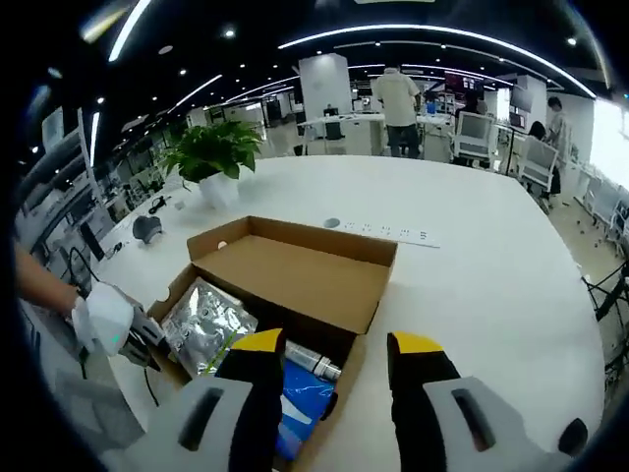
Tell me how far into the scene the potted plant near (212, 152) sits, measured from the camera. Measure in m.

0.534 m

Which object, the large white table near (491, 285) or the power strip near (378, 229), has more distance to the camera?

the power strip

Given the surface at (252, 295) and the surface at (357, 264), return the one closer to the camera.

the surface at (252, 295)

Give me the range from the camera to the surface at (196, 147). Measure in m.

0.505 m

